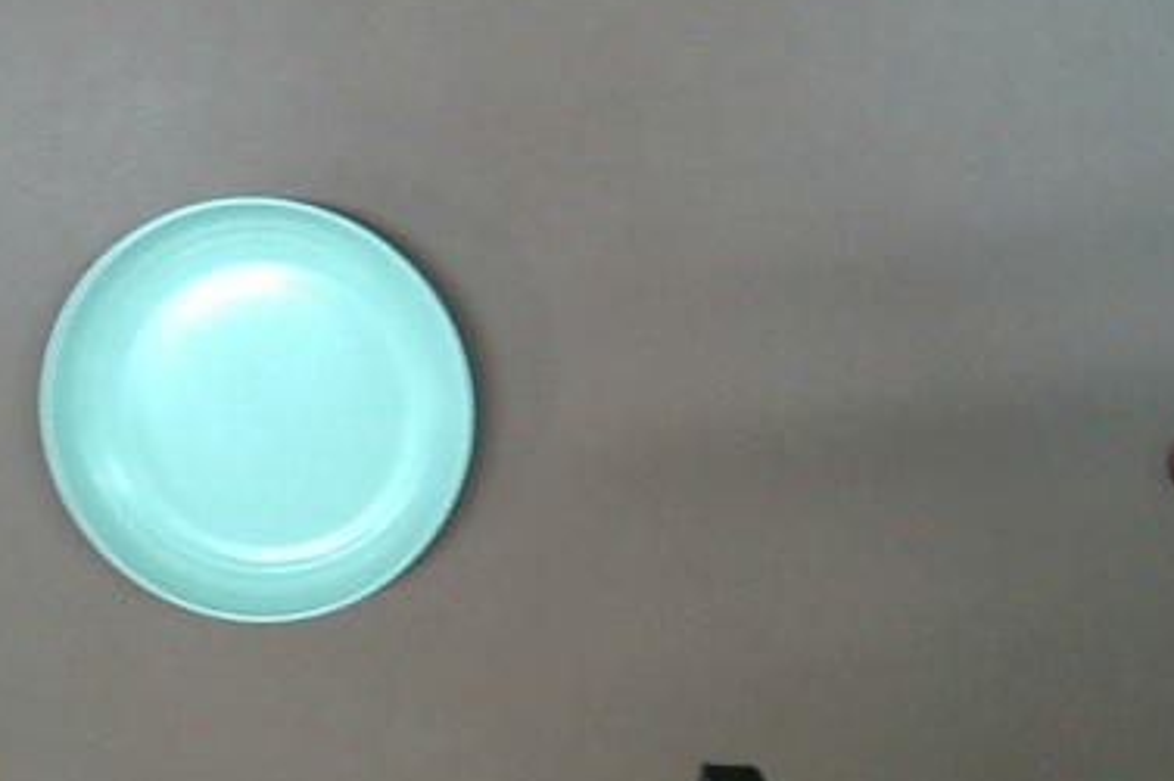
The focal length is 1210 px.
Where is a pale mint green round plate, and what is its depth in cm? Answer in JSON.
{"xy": [256, 399], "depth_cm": 57.6}
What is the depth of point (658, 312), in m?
0.568
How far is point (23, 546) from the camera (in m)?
0.596
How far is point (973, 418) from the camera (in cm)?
56.9
